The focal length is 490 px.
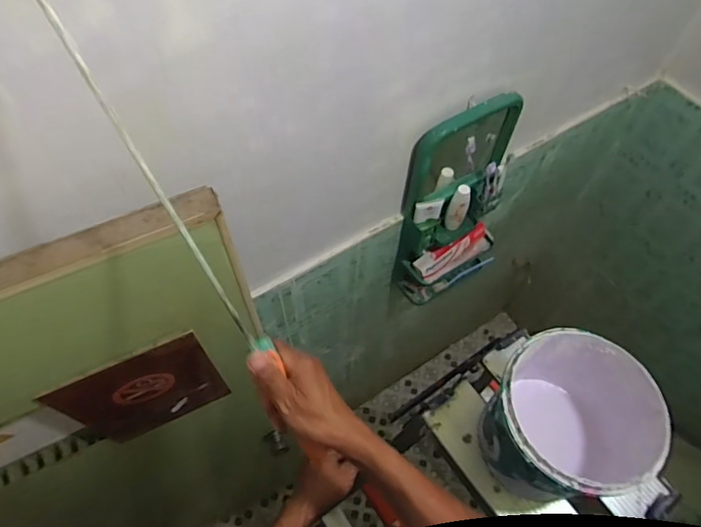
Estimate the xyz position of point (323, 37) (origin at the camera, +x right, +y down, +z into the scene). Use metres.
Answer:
(-0.035, -0.293, 0.629)

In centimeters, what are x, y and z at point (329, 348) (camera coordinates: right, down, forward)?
(-6.3, 25.7, 146.1)

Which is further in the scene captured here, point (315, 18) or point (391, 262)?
point (391, 262)

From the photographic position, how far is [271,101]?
659 mm

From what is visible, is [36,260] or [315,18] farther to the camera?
[315,18]

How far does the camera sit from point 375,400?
2.48 meters

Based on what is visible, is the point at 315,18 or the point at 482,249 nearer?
the point at 315,18

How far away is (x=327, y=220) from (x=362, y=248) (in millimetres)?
185

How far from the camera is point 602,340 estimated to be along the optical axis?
1.789ft

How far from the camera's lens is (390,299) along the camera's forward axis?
150.2 cm

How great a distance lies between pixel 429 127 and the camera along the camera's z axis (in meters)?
0.89

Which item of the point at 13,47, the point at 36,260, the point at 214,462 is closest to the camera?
the point at 13,47

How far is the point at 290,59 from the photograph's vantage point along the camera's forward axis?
2.050ft

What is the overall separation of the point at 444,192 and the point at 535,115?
301mm

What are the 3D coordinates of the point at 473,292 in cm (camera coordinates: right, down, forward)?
(64.0, 15.2, 252.3)

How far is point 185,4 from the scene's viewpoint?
483 mm

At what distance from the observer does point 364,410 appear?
8.000 feet

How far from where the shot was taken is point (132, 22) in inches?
18.35

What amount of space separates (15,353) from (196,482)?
1836mm

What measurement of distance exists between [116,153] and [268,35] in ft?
0.73

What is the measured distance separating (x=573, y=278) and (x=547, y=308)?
214mm

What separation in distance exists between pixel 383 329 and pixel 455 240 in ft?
1.70

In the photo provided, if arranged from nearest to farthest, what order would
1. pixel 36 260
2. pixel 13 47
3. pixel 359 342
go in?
pixel 13 47, pixel 36 260, pixel 359 342
